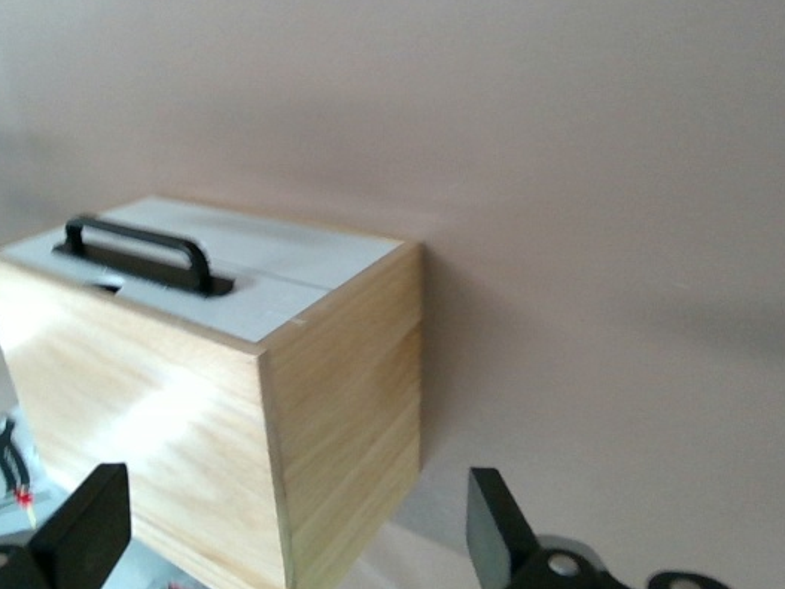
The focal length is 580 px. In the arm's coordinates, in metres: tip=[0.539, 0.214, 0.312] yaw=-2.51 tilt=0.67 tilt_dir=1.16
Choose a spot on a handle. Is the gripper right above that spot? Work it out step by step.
Handle: at (197, 281)
Going straight down, the gripper lands at: (574, 198)
Offset right in the image ≈ -0.217 m
Offset up in the image ≈ -0.058 m
Image right, in the arm's axes = (cos(yaw), sin(yaw)) = (cos(-2.51), sin(-2.51)) = (-0.807, -0.590)
Image up, in the arm's axes = (-sin(yaw), cos(yaw)) = (0.590, -0.807)
Move = offset right × image right + offset up × image up = -0.217 × (-0.807, -0.590) + (-0.058) × (0.590, -0.807) = (0.141, 0.175) m
Target = tip + move = (0.539, 0.214) + (0.141, 0.175) = (0.680, 0.389) m
Distance to move = √(0.141² + 0.175²) = 0.225 m
Lined up (within 0.02 m)? 0.225 ≥ 0.02, so no
